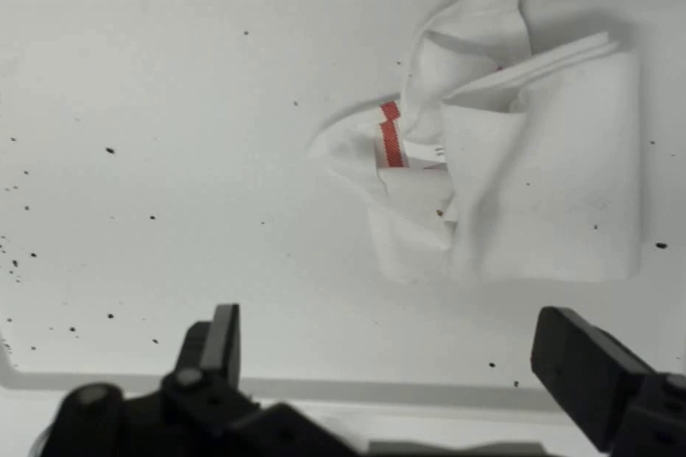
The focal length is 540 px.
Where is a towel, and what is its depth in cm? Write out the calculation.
Position in the image: (486, 162)
Opposite edges: (312, 141), (637, 140)
Span in pixels = sqrt((637 - 312)^2 + (141 - 140)^2) = 325 px
Real span: about 21.3 cm
Distance = focal length * real span / span in pixels = 540 * 21.3 / 325 = 35.4 cm
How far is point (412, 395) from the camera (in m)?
0.47
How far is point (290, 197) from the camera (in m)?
0.42
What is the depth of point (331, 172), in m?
0.41
